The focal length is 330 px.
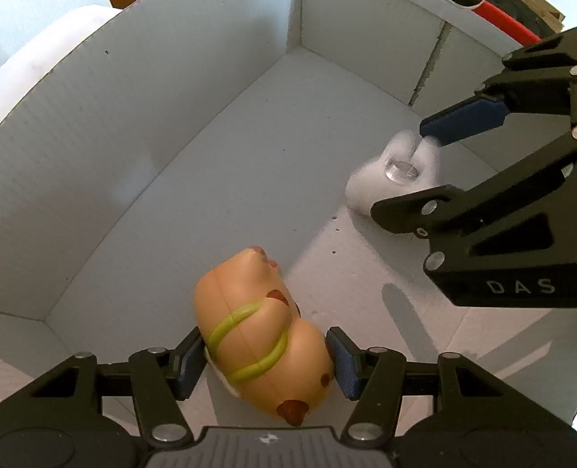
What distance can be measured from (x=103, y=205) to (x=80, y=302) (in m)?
0.06

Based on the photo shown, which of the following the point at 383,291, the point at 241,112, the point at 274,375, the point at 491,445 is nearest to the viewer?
the point at 491,445

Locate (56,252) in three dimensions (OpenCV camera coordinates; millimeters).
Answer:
(-130, 9, 155)

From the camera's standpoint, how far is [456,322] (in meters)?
0.18

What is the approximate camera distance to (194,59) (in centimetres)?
16.3

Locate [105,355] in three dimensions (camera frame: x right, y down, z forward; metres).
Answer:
(-0.107, 0.071, 0.166)

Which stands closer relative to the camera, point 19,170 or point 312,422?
point 19,170

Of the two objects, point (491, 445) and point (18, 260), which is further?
point (18, 260)

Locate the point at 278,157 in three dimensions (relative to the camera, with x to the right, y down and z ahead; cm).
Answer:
(-0.6, -4.9, 20.9)

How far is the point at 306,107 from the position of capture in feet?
0.73

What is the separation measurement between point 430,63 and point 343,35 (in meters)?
0.07

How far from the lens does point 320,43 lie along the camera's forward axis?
0.23 metres

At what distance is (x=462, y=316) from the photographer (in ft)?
0.58

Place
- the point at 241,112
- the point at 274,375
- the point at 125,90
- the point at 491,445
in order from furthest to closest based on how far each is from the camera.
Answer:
1. the point at 241,112
2. the point at 125,90
3. the point at 274,375
4. the point at 491,445

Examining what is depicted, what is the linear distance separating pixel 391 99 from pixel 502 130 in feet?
0.28

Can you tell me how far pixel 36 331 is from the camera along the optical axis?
0.15 m

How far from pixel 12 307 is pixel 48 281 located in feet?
0.09

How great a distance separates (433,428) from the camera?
5.5 centimetres

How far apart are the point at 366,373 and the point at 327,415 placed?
8.4 centimetres

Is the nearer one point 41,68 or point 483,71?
point 483,71

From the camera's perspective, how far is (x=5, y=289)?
128 mm

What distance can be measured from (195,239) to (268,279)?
0.276ft

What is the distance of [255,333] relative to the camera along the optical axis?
0.356 feet
